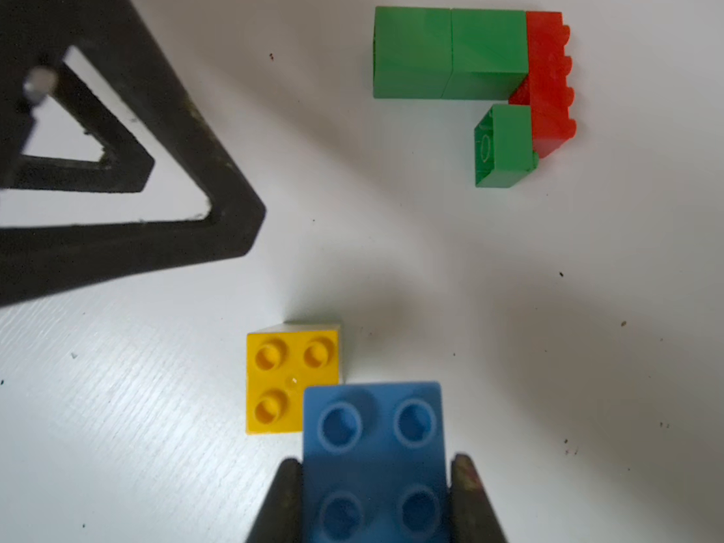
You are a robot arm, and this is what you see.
Q: Someone facing the camera is told to glance toward the smaller green brick @ (506, 159). With 12 o'clock straight ahead, should they glance nearer 3 o'clock or 9 o'clock?
A: 9 o'clock
Q: If a depth image from this camera shows near things brighter, would the smaller green brick @ (506, 159) appear brighter than the blue brick @ (375, 463)?
A: no
Q: To drag the blue brick @ (375, 463) away from the smaller green brick @ (506, 159), should I pull it rightward in the picture?
A: no
Q: Were both items moved onto the same ray from the camera without changing their distances, which would be the occluder, the smaller green brick @ (506, 159) or the blue brick @ (375, 463)?
A: the blue brick
Q: If the picture were mirrored top-to-bottom, would the smaller green brick @ (506, 159) then sit nearer the top edge than the small green brick @ (410, 29)?
A: yes
